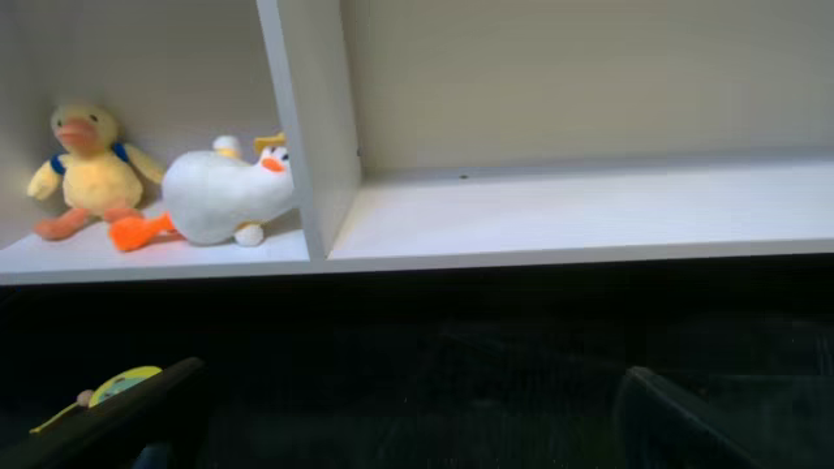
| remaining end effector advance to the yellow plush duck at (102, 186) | 30.3 cm |
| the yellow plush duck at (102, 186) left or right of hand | left |
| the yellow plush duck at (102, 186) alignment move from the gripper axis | 30.6 cm to the left / 7.6 cm down |
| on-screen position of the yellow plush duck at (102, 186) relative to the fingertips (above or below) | above |
